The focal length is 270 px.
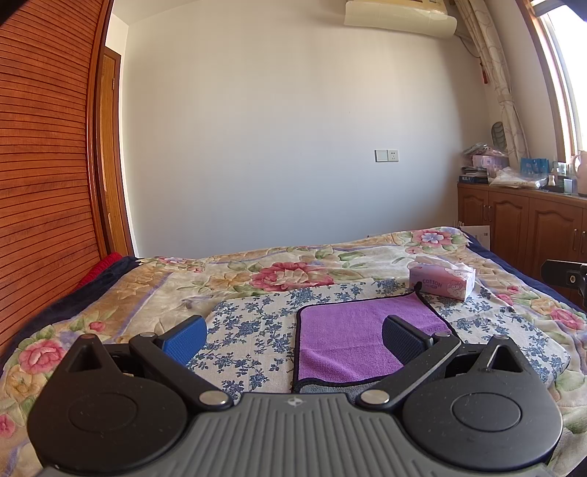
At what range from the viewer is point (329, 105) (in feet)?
5.47

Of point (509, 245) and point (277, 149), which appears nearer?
point (509, 245)

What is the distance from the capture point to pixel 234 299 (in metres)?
0.71

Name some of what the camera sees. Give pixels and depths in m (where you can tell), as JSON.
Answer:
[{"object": "floral blanket", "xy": [146, 294], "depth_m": 0.735}, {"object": "blue-flowered cloth", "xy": [256, 330], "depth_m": 0.542}, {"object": "pink tissue box", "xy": [442, 280], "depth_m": 0.574}, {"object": "wooden wardrobe", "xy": [44, 164]}, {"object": "purple towel", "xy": [348, 337], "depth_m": 0.474}]

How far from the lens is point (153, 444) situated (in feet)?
0.13

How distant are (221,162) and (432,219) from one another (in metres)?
1.59

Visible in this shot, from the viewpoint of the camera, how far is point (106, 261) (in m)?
0.85

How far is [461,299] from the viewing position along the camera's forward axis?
0.54 metres

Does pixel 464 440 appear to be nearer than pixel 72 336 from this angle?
Yes

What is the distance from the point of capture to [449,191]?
5.965ft

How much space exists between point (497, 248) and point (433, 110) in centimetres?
110.2

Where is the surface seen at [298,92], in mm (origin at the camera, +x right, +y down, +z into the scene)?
(13, -1108, 1638)

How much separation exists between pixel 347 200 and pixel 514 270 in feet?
4.19

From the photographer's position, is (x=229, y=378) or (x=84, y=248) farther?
(x=84, y=248)

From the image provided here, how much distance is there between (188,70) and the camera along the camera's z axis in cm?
155.4

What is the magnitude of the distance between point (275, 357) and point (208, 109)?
1.79 meters

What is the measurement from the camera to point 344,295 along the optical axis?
67.0cm

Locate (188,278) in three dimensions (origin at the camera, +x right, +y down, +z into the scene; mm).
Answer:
(-381, 87, 910)
